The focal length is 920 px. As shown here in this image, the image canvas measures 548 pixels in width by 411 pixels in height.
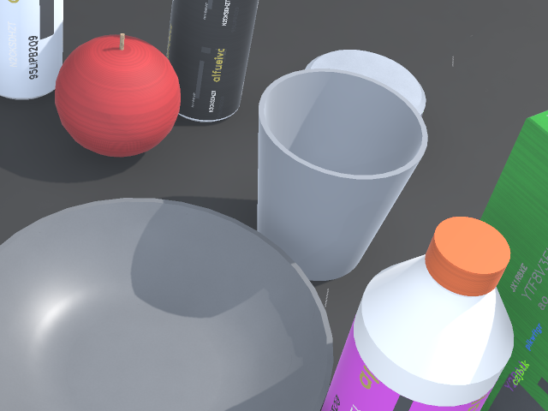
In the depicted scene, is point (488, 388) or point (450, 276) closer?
point (450, 276)

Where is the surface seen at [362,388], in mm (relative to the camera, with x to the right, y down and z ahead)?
(37, 77, 387)

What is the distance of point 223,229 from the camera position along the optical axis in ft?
1.646

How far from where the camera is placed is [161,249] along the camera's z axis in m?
0.504

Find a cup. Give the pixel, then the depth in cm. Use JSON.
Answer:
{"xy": [336, 140], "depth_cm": 54.6}

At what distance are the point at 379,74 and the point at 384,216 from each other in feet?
0.510

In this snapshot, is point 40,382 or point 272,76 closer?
point 40,382

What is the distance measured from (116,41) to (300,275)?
18.3cm

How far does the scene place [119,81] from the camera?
0.529m

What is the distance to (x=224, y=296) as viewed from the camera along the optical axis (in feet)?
1.629

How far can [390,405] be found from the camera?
0.378m

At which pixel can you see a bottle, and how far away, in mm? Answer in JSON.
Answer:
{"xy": [430, 328], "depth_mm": 358}

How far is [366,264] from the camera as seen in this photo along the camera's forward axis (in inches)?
21.54

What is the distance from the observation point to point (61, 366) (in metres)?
0.456

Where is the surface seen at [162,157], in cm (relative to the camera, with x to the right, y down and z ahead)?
(-7.1, -3.1, 58.4)

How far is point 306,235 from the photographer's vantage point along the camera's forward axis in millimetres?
498

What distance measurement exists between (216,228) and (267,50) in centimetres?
22.8

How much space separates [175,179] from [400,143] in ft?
0.472
